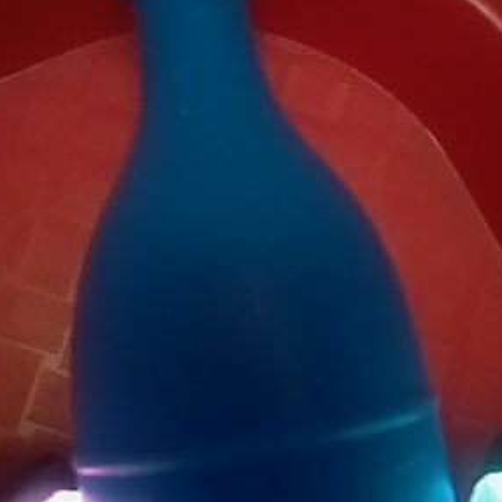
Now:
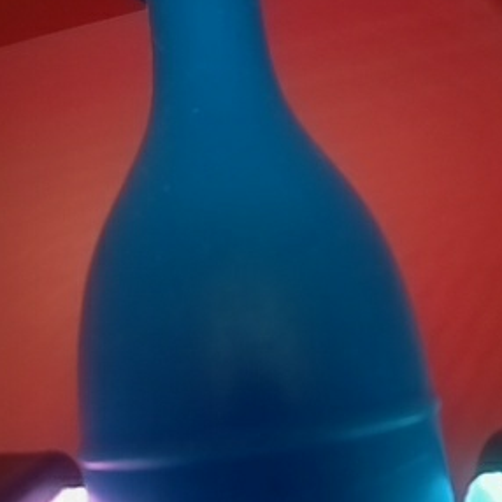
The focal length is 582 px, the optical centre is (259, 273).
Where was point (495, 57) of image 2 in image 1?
[400, 190]
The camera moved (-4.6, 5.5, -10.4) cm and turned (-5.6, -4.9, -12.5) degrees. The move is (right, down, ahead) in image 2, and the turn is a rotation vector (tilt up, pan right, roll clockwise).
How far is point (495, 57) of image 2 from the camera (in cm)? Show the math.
Match in image 1: (400, 190)
Lens distortion: too large to triangulate
Estimated depth ≈ 18.0 cm
